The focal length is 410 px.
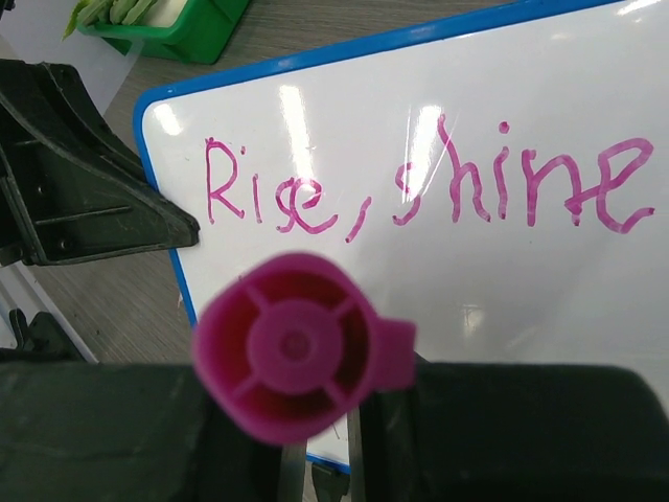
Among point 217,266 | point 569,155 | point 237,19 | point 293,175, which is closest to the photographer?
point 569,155

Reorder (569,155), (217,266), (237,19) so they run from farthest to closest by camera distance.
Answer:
1. (237,19)
2. (217,266)
3. (569,155)

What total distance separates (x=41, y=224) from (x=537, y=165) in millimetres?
227

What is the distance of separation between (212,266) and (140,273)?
229mm

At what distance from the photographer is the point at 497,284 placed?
14.5 centimetres

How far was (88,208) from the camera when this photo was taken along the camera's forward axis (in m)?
0.211

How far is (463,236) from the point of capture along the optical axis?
0.478ft

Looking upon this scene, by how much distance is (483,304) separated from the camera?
0.492ft

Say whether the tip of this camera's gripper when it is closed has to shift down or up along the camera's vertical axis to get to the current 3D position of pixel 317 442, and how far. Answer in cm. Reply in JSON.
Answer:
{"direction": "down", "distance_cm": 8.9}

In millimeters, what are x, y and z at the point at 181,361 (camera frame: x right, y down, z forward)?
(-129, 93, 341)

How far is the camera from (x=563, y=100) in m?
0.118

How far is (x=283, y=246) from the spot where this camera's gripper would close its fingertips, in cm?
4.7

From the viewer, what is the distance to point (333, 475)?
223 millimetres

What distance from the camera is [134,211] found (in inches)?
8.19

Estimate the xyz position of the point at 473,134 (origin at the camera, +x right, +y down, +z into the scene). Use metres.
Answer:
(0.045, -0.038, 0.133)

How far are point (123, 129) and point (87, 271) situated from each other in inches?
7.43

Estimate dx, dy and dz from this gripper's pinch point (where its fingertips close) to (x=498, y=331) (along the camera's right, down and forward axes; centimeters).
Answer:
(6.3, 1.2, 0.1)

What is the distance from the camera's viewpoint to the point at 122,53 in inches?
21.73

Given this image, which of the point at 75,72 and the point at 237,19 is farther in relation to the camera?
the point at 237,19

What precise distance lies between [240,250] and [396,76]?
0.108 metres

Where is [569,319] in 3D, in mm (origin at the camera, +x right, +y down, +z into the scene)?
(79, 23, 138)

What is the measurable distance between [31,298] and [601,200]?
568mm

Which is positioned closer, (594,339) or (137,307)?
(594,339)

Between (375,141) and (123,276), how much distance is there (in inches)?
13.95

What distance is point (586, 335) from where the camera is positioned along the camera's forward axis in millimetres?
137

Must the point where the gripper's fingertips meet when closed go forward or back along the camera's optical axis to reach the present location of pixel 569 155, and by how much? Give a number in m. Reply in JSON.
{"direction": "back", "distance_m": 0.027}

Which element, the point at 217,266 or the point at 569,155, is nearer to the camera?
the point at 569,155
